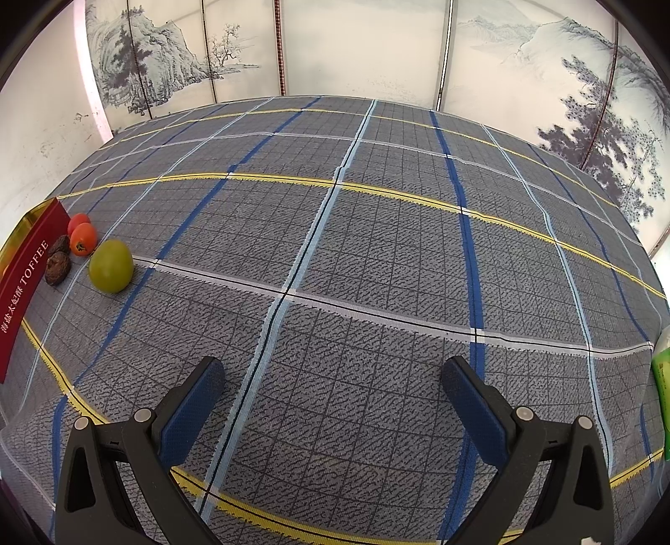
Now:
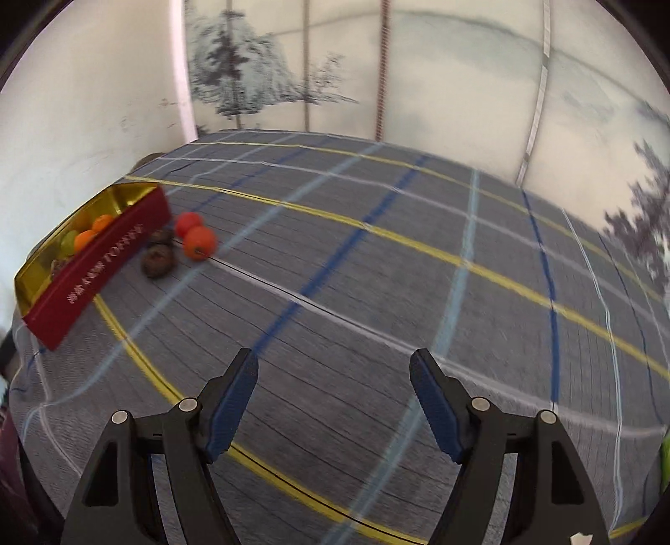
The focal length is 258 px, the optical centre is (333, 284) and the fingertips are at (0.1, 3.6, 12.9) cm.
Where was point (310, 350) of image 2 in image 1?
[155, 311]
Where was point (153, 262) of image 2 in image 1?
[50, 270]
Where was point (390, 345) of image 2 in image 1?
[232, 286]
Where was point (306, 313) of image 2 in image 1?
[156, 274]
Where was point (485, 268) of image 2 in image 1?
[365, 184]
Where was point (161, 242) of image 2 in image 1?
[57, 250]
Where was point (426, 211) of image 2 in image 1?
[301, 145]
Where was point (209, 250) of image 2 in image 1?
[92, 243]
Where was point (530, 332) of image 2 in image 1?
[429, 244]
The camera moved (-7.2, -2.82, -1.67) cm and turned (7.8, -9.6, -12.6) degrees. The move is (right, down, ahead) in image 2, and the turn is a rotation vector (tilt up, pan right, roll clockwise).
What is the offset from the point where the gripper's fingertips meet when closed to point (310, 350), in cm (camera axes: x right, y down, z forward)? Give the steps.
Match in image 1: (155, 311)
Lens distortion: too large to triangulate
Depth by eye ≈ 15.9 cm
Right of the camera ≈ -1.5 cm
Down from the camera ≈ 4.2 cm
Offset = (right, down, depth) - fingertips = (-1.5, 4.2, 15.9) - (0.1, 3.6, 12.9) = (-1.6, 0.6, 3.0) cm
Between the fingers? no
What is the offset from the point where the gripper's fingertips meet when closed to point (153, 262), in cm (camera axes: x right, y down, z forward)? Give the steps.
Match in image 1: (50, 270)
Lens distortion: too large to triangulate
Depth by eye ≈ 19.3 cm
Right of the camera ≈ -16.5 cm
Down from the camera ≈ -2.1 cm
Offset = (right, down, depth) - fingertips = (-16.5, -2.1, 19.3) - (0.1, 3.6, 12.9) = (-16.6, -5.7, 6.4) cm
Between the fingers? no
